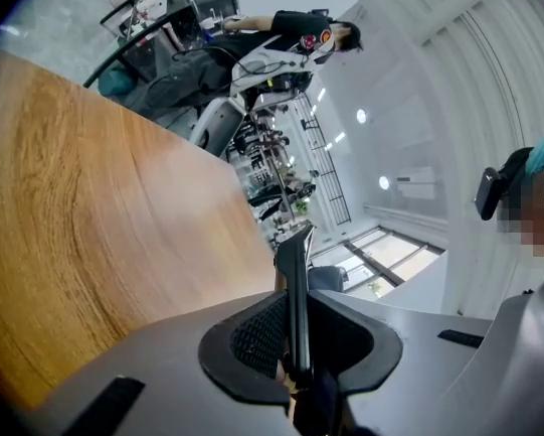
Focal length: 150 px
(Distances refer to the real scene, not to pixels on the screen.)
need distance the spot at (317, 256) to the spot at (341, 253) 91.5 centimetres
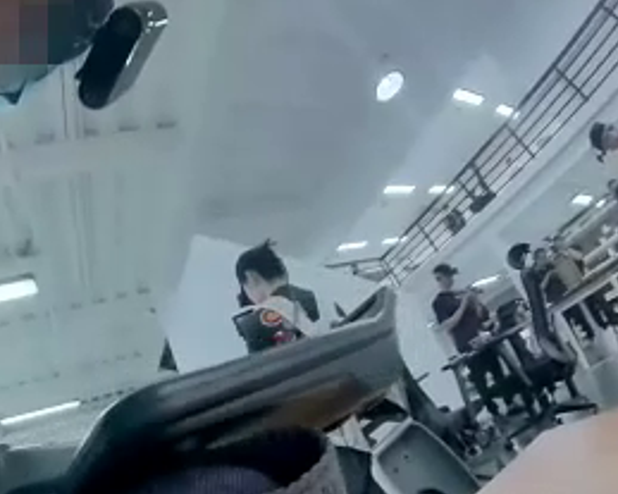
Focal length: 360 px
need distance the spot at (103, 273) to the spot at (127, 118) 152.5 centimetres
